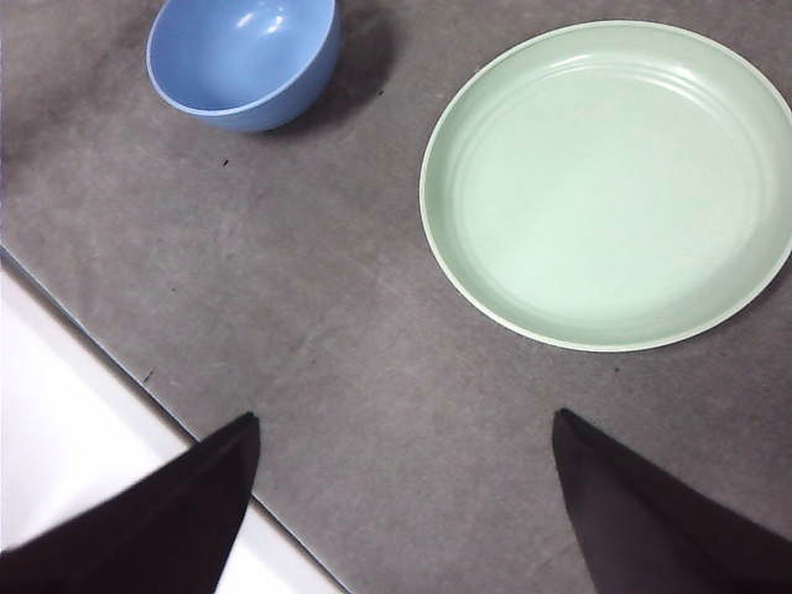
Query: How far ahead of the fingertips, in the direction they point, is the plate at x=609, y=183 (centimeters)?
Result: 22.6 centimeters
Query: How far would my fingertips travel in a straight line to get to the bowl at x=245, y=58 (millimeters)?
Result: 387 millimeters
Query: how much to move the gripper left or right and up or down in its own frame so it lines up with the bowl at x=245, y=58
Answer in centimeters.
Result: Left 12.1 centimeters, up 8.6 centimeters
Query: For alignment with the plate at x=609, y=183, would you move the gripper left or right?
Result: Right
